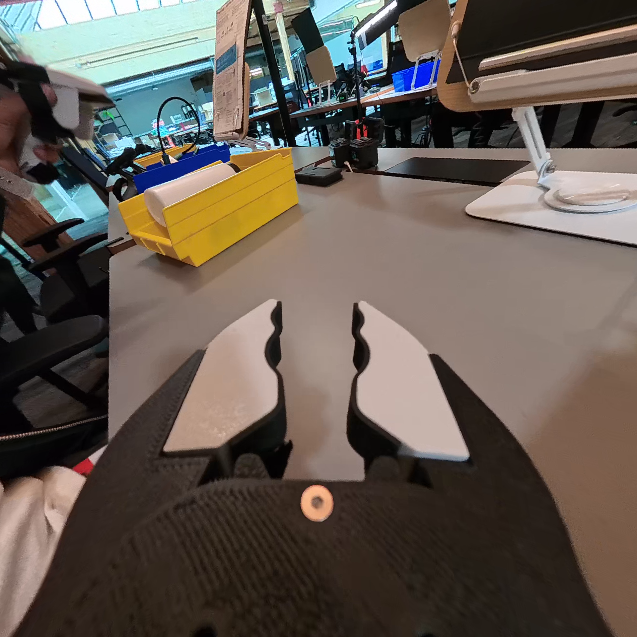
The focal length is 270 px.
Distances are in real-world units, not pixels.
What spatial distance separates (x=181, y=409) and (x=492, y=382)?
0.20 meters

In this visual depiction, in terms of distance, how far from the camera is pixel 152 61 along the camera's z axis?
4793mm

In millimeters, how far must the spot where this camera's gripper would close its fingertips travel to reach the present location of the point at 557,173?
465

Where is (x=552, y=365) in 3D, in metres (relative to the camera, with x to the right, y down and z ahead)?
(0.165, 0.033, 0.188)

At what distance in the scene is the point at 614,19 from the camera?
0.645ft

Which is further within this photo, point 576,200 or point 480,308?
point 576,200

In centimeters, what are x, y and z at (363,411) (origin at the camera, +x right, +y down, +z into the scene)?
(1.2, 2.5, 7.3)

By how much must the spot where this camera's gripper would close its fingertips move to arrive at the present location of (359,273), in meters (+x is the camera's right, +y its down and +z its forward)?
(0.051, -0.048, 0.184)

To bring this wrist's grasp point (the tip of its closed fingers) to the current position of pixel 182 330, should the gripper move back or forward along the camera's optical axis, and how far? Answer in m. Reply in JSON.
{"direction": "forward", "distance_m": 0.184}

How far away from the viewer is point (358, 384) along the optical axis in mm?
81

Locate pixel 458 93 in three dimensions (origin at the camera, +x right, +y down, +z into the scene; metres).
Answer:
(0.157, -0.254, 0.301)

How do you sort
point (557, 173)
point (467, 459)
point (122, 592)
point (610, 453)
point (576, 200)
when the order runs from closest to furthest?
point (122, 592) → point (467, 459) → point (610, 453) → point (576, 200) → point (557, 173)

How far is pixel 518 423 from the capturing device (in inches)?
6.55

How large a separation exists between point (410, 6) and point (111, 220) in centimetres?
191.2

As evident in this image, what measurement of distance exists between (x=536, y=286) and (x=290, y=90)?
516.8cm

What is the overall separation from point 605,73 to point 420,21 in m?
1.96

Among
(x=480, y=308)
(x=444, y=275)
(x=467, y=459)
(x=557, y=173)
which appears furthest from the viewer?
(x=557, y=173)

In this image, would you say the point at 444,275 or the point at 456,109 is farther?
the point at 456,109

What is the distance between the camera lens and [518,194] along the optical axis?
0.37m

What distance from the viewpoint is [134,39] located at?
454.8cm

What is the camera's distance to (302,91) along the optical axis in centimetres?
352.5

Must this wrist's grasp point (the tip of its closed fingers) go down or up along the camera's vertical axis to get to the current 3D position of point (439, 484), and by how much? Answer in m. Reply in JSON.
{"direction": "down", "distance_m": 0.043}

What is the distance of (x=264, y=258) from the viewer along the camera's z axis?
422 mm

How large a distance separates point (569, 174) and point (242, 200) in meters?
0.50

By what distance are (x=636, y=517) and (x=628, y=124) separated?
3.64 meters

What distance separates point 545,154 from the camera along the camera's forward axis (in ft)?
1.16

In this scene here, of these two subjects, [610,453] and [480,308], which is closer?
[610,453]
